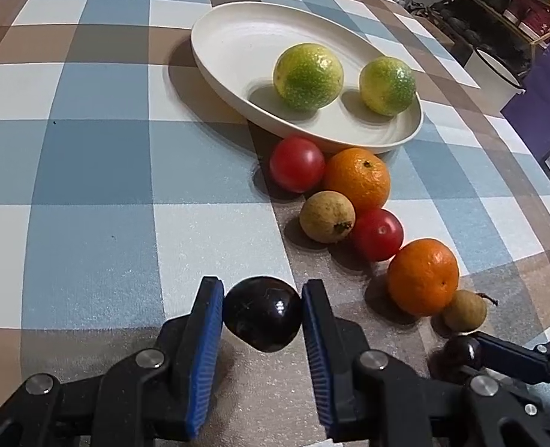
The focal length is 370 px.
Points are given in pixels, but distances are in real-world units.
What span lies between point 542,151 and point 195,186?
6.209ft

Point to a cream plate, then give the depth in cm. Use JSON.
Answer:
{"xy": [237, 34], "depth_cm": 36.0}

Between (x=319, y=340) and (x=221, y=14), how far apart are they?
1.177ft

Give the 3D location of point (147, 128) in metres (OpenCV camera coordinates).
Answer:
(-0.095, -0.070, 0.258)

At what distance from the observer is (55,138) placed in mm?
225

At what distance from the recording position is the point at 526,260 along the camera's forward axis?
325 mm

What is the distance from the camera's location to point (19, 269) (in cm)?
17.1

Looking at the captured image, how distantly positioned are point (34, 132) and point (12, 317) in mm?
138

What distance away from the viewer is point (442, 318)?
0.807ft

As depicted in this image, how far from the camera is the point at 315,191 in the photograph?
0.273 meters

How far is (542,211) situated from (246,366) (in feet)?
1.420

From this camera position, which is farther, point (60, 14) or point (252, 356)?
point (60, 14)

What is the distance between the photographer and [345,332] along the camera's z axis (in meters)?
0.096

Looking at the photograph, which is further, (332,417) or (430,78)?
(430,78)

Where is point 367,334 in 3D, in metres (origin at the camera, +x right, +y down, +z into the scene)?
(0.059, 0.071, 0.222)

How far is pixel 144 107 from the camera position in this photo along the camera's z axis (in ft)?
0.885

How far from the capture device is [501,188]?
38.2 cm

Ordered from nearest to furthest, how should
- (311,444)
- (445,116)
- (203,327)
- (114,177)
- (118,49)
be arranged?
(203,327)
(311,444)
(114,177)
(118,49)
(445,116)
